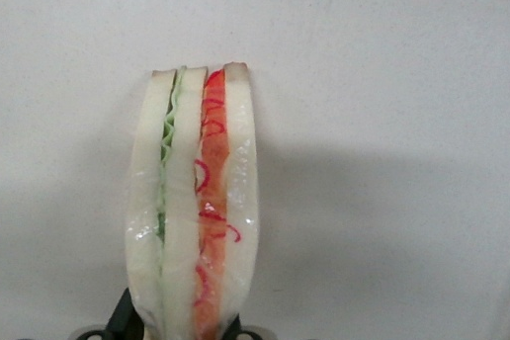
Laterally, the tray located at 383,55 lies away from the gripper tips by 96mm right.
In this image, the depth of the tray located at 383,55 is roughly 184mm.
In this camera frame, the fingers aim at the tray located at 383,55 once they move up.
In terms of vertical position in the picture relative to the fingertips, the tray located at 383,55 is further up.
